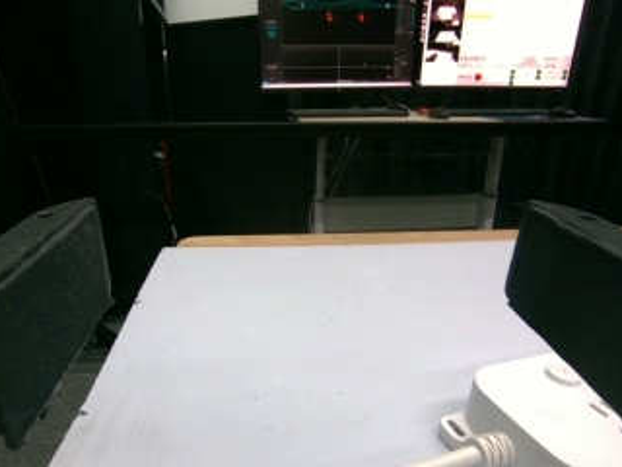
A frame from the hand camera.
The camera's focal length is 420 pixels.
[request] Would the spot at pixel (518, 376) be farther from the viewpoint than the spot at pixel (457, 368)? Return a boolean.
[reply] False
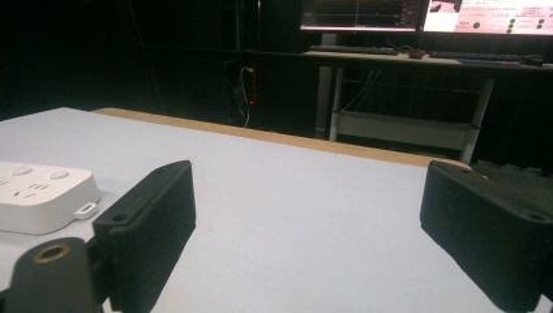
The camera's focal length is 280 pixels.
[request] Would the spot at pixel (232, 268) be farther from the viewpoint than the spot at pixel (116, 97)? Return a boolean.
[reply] False
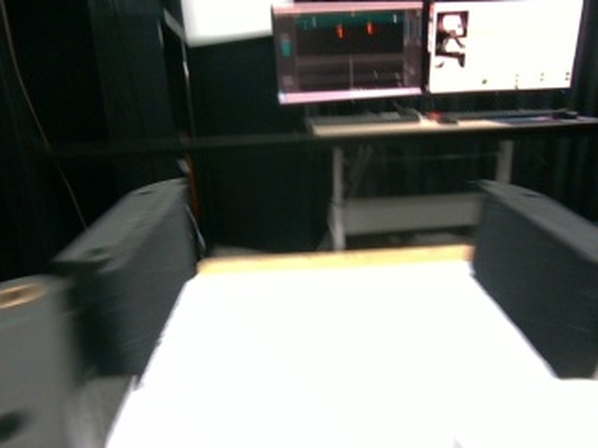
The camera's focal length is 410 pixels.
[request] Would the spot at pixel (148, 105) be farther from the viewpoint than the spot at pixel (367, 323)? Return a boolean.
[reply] True
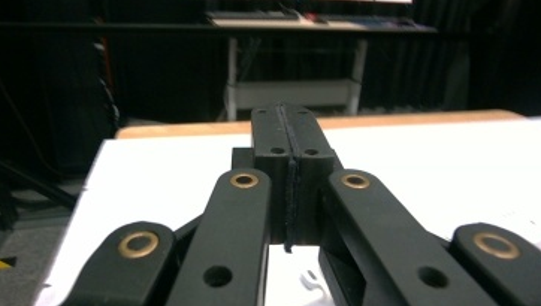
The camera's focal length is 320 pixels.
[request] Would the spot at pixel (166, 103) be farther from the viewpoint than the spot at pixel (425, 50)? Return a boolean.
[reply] False
